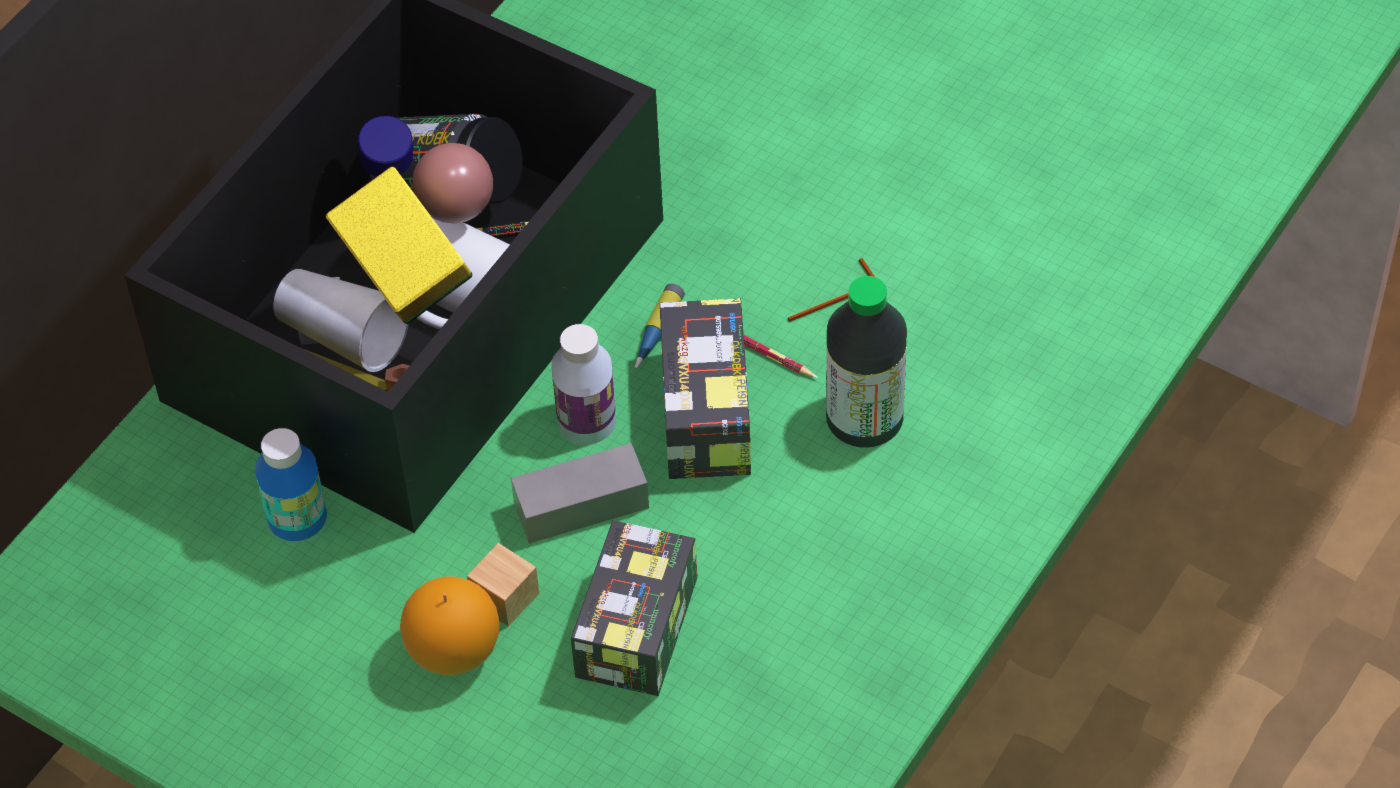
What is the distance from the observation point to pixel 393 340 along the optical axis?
2632 millimetres

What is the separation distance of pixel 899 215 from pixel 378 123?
45.7cm

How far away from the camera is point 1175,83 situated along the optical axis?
9.323 ft

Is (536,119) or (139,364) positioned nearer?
(536,119)

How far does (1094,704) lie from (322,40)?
3.370 ft

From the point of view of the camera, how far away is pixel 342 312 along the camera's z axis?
2.587 meters

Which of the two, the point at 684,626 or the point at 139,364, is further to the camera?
the point at 139,364

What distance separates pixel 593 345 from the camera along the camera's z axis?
2.546 meters

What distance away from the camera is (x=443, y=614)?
2449 millimetres

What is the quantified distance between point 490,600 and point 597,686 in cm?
10.8

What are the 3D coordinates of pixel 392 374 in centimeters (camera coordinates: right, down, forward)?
(-25.0, -1.6, 258.2)

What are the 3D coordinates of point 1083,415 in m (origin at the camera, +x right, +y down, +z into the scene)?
(0.317, 0.018, 2.629)

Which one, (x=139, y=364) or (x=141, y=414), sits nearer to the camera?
(x=141, y=414)

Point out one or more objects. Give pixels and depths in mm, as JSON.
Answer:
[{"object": "bottle", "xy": [865, 366], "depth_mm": 2526}, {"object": "ball", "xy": [453, 182], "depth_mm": 2605}]

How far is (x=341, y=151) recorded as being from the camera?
273.2 centimetres

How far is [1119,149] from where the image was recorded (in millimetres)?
2798

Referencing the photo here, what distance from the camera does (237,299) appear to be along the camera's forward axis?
2.681 metres

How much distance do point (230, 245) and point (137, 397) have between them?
49.2 centimetres
